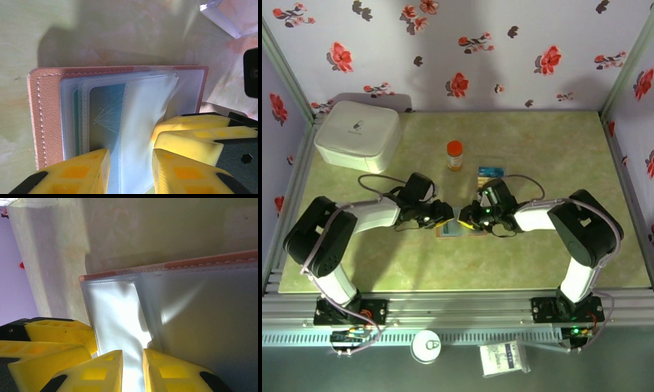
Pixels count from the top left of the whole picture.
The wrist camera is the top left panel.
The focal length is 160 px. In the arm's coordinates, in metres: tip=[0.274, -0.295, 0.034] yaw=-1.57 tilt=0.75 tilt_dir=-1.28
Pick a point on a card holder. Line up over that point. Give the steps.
Card holder: at (44, 122)
Spot straight below the gripper: (119, 138)
Error right in the picture ≈ -0.040 m
Error up in the picture ≈ 0.023 m
Picture right, in the arm's axes = (cos(yaw), sin(yaw)) = (cos(-1.57), sin(-1.57)) = (0.001, -1.000)
Picture up, in the arm's axes = (-sin(yaw), cos(yaw)) = (1.000, 0.001)
Move = error right × picture right + error up × picture up = -0.040 × (0.001, -1.000) + 0.023 × (1.000, 0.001) = (0.023, 0.040) m
Goal = tip + move = (0.274, -0.295) + (0.023, 0.040) = (0.297, -0.255) m
Length of the move = √(0.023² + 0.040²) = 0.046 m
Lined up to begin with (within 0.02 m)? 0.046 ≥ 0.02, so no
